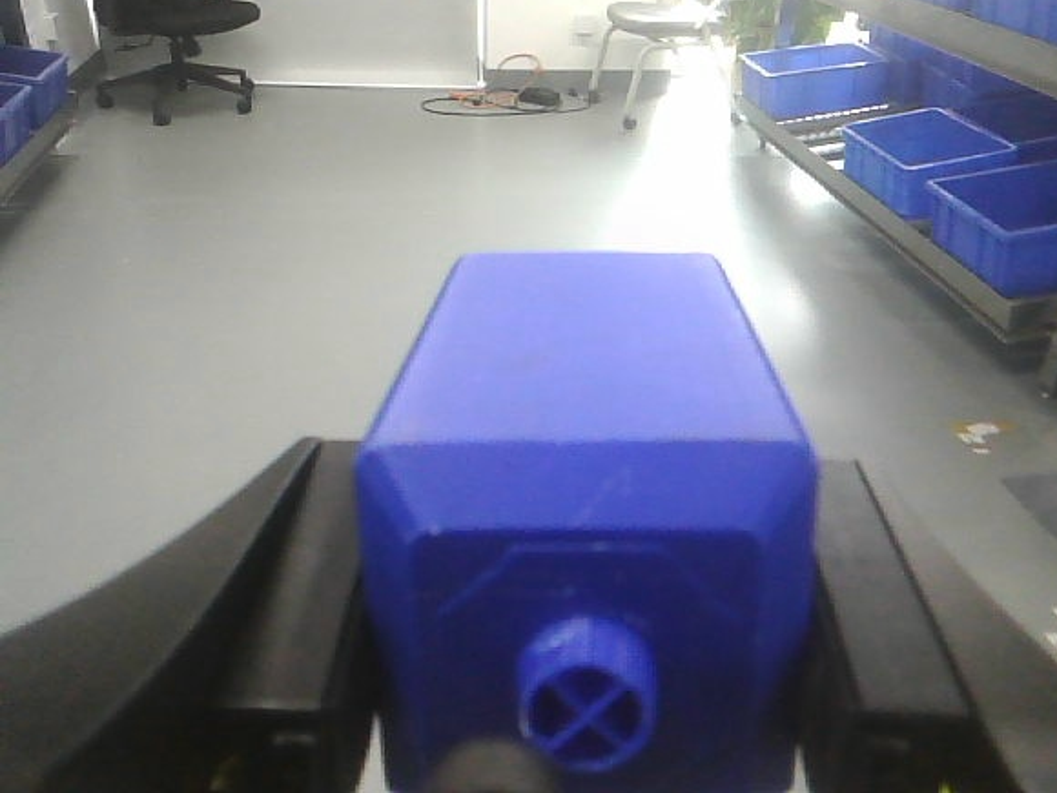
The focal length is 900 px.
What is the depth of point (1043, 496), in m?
1.696
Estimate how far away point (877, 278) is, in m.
2.474
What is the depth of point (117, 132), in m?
3.330
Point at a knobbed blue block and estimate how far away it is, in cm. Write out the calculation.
Pixel: (589, 469)
Edges: (361, 523), (811, 523)
Span in pixels = 811 - 361 = 450 px
Real span ~ 4.1 cm
Distance from the camera = focal length * real span / span in pixels = 900 * 4.1 / 450 = 8.2 cm
